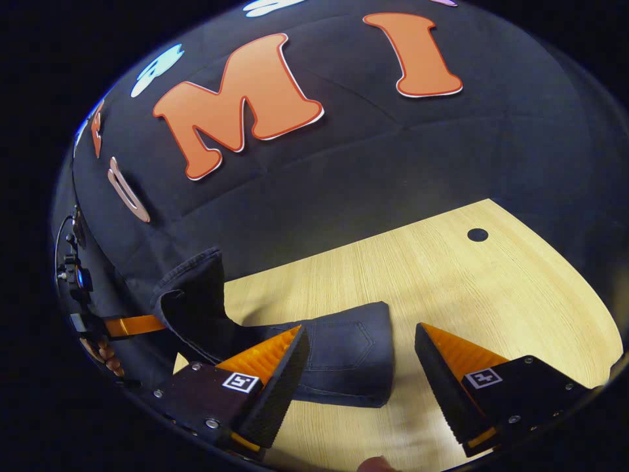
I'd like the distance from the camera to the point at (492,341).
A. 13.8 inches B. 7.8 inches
B. 7.8 inches
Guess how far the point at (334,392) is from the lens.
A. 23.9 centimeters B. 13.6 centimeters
A. 23.9 centimeters
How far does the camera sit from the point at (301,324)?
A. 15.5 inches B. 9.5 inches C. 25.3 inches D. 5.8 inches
A. 15.5 inches
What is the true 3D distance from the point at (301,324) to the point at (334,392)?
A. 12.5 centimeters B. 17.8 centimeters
B. 17.8 centimeters
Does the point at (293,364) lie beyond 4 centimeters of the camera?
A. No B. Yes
B. Yes
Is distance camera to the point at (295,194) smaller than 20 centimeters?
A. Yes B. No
B. No
